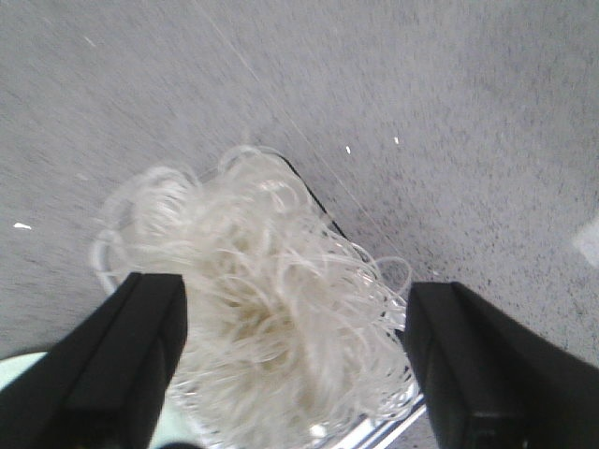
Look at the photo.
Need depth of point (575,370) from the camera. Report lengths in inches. about 2.7 inches
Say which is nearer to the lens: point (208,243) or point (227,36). point (208,243)
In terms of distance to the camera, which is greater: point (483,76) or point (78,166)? point (483,76)
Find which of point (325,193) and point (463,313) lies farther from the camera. point (325,193)
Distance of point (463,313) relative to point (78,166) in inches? about 12.6 inches
